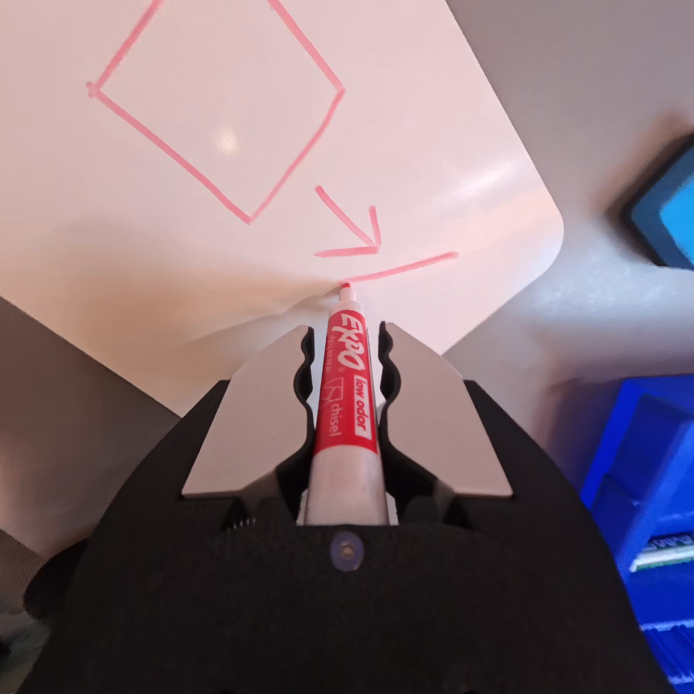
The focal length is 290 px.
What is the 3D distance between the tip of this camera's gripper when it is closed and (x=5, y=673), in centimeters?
295.6

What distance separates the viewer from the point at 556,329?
0.18 meters

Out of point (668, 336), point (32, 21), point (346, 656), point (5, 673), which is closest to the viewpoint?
point (346, 656)

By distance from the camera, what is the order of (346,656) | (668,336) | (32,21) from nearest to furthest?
(346,656)
(32,21)
(668,336)

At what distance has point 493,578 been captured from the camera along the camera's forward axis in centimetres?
4.6

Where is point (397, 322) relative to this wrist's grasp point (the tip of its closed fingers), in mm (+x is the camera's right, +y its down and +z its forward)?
(29, -6, 22)

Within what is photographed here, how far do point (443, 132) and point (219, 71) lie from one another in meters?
0.10

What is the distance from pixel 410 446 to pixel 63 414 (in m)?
0.21

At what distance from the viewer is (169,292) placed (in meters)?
0.15

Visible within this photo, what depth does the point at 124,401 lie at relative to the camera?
0.17m

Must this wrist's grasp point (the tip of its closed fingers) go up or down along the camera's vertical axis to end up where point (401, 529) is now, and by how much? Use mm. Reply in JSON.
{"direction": "down", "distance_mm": 41}

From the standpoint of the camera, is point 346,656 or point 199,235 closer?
point 346,656

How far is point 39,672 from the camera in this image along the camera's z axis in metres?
0.04

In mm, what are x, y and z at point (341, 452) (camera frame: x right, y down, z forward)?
(-1, 25, 68)

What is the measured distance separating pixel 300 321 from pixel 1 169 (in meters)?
0.14

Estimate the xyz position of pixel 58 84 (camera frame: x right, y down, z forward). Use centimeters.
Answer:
(-11.5, -10.5, 11.6)

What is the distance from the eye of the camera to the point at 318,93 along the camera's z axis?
12.4cm

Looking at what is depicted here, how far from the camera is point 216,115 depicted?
0.12m

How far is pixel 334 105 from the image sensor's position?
4.94 inches

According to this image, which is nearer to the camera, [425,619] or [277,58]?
[425,619]

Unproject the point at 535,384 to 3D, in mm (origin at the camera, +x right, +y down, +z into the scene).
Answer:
(123, 24, 190)

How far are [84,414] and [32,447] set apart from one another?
44mm

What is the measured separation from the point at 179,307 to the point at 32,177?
3.03 inches

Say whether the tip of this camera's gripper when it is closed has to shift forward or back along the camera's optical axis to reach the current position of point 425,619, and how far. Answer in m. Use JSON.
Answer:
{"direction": "back", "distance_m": 0.102}

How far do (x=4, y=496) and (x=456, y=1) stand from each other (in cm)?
36.6

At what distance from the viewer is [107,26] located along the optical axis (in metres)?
0.11

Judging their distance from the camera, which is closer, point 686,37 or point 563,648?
point 563,648
